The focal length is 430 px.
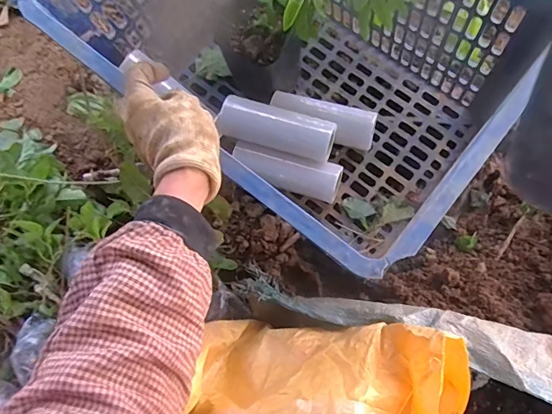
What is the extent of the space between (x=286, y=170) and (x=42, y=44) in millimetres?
592

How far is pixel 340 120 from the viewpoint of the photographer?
625 mm

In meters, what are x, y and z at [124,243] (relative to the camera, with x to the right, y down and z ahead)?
(-0.105, 0.027, 0.324)

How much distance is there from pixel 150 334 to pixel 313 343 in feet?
0.817

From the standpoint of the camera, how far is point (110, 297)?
310 millimetres

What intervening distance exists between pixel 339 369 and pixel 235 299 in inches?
7.95

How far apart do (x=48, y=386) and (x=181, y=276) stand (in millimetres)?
103

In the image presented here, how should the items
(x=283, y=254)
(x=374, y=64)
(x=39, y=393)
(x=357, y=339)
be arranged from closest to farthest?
(x=39, y=393)
(x=357, y=339)
(x=283, y=254)
(x=374, y=64)

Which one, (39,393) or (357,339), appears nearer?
(39,393)

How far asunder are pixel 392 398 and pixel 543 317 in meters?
0.260

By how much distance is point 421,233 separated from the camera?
0.364 metres

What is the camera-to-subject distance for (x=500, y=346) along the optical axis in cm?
46.0

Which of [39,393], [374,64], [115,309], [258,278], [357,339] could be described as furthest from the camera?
[374,64]

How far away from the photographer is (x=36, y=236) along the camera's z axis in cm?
61.8

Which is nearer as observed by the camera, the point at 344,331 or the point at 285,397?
the point at 285,397

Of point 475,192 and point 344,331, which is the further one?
point 475,192

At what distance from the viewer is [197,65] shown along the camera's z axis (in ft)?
2.388

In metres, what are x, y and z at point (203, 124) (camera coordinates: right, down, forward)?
(-0.060, -0.070, 0.392)

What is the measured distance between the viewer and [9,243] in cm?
67.7

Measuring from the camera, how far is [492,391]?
0.508m

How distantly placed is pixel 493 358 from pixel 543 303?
0.453ft

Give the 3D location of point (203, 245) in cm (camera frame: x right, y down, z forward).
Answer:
(-5.9, 3.4, 38.0)

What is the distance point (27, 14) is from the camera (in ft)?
1.586
